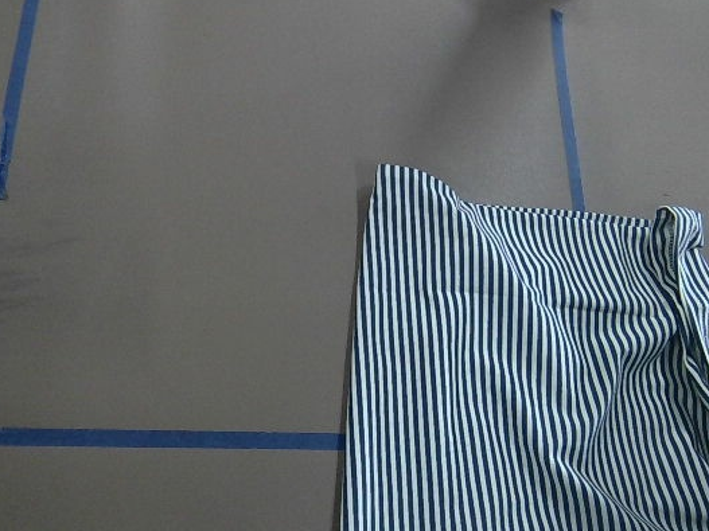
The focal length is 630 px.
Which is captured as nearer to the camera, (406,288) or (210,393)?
(210,393)

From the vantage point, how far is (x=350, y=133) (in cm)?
45.0

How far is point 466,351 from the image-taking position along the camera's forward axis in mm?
409

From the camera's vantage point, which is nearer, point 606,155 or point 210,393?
point 210,393

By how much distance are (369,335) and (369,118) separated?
0.529ft

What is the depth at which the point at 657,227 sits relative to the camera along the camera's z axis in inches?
18.17

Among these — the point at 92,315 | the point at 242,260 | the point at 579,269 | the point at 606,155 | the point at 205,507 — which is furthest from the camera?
the point at 606,155

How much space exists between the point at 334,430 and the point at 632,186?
294 mm

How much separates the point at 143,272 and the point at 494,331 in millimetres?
229

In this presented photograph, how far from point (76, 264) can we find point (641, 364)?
376 millimetres

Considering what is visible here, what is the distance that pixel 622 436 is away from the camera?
412 millimetres

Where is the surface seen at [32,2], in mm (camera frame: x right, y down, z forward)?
(-225, -185, 436)

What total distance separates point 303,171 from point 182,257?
102mm

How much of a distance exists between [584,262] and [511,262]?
5.8cm

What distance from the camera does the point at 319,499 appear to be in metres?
0.362

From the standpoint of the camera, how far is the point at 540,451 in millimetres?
396

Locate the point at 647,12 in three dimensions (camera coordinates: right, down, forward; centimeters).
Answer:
(24.7, -21.3, 54.3)

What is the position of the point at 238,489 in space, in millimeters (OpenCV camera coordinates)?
(-67, 130, 355)

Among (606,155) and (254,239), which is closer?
(254,239)

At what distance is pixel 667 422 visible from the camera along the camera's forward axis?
1.398 ft

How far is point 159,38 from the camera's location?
0.446 metres

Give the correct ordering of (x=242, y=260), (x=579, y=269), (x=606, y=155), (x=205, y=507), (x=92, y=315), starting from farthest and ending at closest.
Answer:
(x=606, y=155), (x=579, y=269), (x=242, y=260), (x=92, y=315), (x=205, y=507)

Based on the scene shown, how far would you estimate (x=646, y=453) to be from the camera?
0.412 metres
